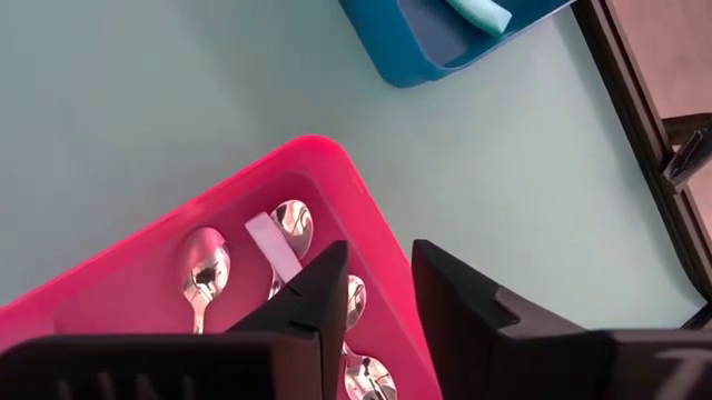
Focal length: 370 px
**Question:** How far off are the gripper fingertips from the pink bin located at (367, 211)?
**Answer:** about 3.1 in

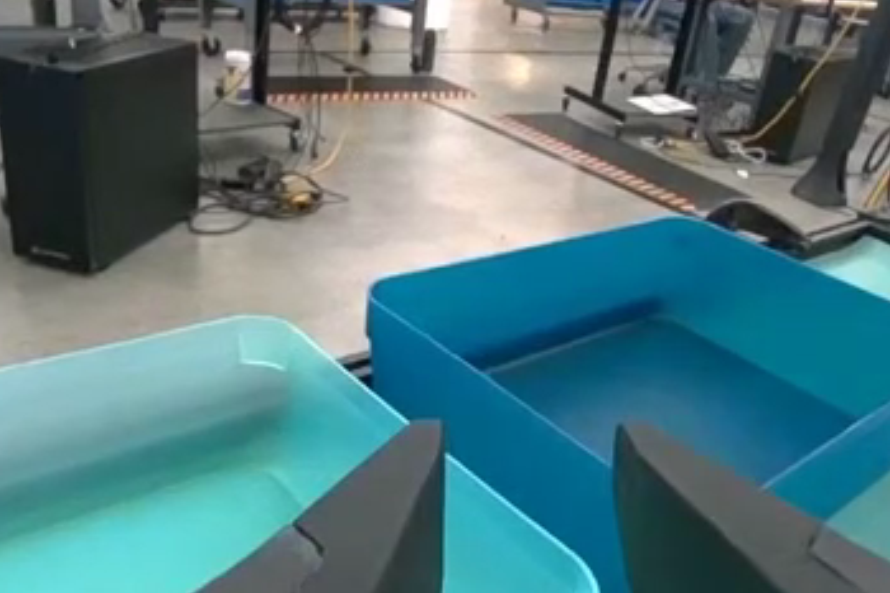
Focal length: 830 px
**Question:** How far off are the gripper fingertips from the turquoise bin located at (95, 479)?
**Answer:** about 10.5 in

